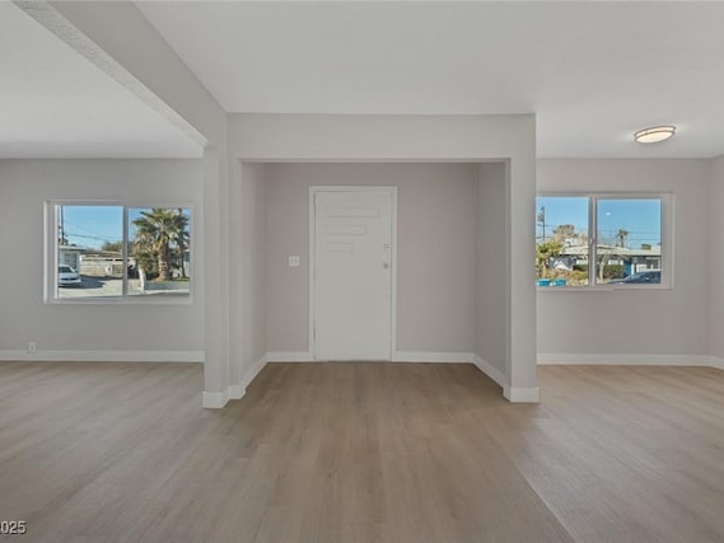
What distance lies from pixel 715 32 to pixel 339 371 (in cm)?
421

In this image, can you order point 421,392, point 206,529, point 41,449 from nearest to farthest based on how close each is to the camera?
1. point 206,529
2. point 41,449
3. point 421,392

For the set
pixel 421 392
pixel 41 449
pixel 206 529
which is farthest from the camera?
pixel 421 392

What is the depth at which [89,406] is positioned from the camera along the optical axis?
12.2 feet

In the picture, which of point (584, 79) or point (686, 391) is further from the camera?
point (686, 391)

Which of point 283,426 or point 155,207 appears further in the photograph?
point 155,207

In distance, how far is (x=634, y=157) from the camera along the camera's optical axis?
17.1 feet

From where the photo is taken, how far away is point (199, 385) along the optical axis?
4361 mm

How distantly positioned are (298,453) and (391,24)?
2.74 meters

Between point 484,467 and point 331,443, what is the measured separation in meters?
1.04

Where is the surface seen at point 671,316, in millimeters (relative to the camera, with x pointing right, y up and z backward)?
(3909, -564, -5306)

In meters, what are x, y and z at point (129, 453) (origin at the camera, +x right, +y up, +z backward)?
(-1.56, -1.22, -2.82)

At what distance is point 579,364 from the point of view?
208 inches

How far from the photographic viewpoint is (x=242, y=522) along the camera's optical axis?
207 centimetres

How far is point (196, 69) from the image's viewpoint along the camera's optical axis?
3.03 meters

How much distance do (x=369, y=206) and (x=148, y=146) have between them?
2.66 metres

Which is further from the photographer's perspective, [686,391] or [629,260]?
[629,260]

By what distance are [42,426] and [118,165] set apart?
341cm

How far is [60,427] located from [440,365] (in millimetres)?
3809

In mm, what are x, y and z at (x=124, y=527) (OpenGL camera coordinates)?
(-1151, -1238, -2028)

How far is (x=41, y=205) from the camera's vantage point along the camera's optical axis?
5.40m

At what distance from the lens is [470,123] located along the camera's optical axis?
392 cm

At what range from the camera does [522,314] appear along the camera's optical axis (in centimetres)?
388
